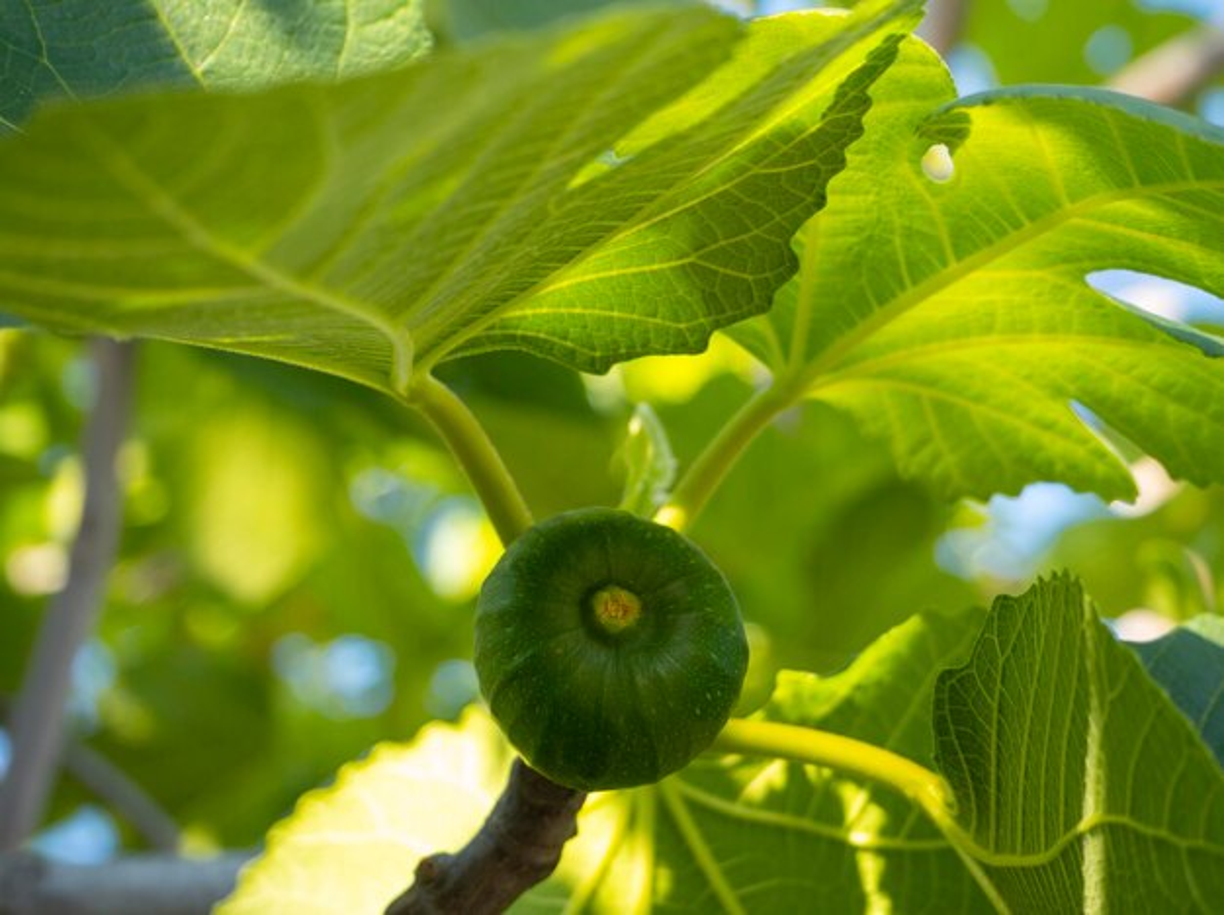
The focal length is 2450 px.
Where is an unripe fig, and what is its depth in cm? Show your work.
Position in the image: (609, 648)
Endpoints: (554, 519), (661, 777)
Size in the image = √((661 - 554)² + (777 - 519)²) = 279 px
Physical size ≈ 4.0 cm
Distance from the camera = focal length · physical size / size in the image = 2450 · 4.0 / 279 = 35.1 cm
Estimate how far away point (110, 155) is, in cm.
26.2
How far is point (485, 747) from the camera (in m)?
0.444
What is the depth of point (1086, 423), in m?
0.436
